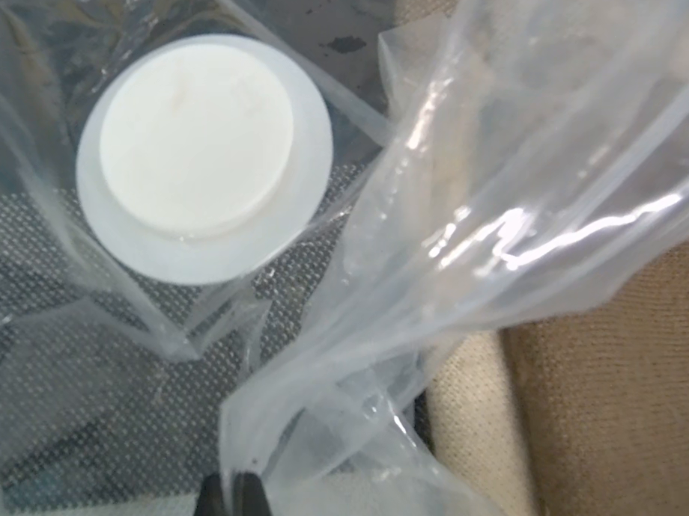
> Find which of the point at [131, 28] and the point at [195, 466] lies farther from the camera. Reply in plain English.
The point at [131, 28] is deeper.
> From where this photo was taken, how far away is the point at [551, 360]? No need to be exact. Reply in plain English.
Its depth is about 0.15 m.
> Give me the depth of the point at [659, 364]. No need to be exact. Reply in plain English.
I'd say 0.16 m.
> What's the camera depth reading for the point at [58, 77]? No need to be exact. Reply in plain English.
The camera is 0.14 m from the point at [58, 77].
